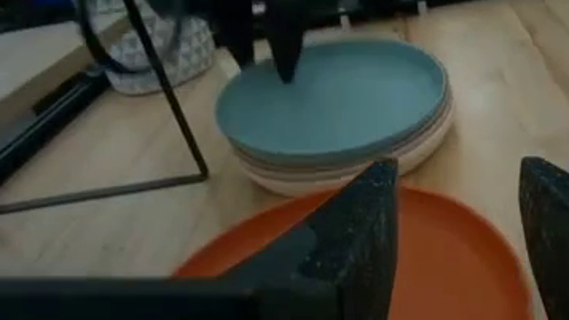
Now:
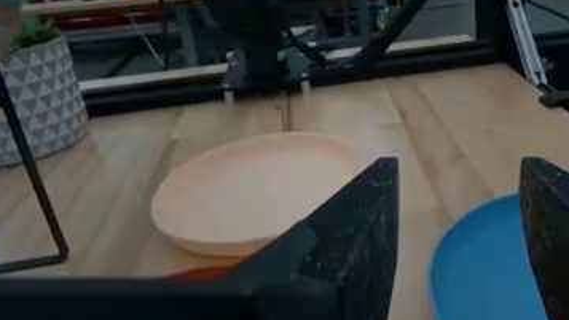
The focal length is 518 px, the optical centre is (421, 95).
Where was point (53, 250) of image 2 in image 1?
[195, 170]
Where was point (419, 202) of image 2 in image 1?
[562, 123]
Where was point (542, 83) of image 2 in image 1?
out of view
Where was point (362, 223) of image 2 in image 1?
on the gripper
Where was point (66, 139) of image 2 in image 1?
[197, 67]
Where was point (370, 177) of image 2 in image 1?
on the gripper
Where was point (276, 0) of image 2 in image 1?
out of view
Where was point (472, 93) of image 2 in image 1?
out of view
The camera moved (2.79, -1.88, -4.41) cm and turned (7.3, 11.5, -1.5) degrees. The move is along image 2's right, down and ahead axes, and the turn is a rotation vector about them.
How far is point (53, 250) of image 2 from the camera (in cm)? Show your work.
Same point in image 1: (195, 170)
Lens distortion: small
With the camera's turn undone = (195, 170) rotated by (-7.3, -11.5, 1.5) degrees = (45, 245)
Disparity in x = 45 − 53 = -8 px, too small to triangulate
Depth by eye ≈ 42.0 cm
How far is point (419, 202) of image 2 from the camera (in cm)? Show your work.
Same point in image 1: (562, 123)
Lens distortion: small
With the camera's turn undone = (562, 123) rotated by (-7.3, -11.5, 1.5) degrees = (454, 190)
Disparity in x = 454 − 419 = 35 px
Pixels from centre = 454 − 421 = 33 px
Depth = (focal length × move right − pixels from centre × move ahead) ÷ disparity = (518 × 2.79 − 33 × (-4.41)) ÷ 35 = (1445.22 − (-145.53)) ÷ 35 = 1590.75 ÷ 35 = 45.5 cm
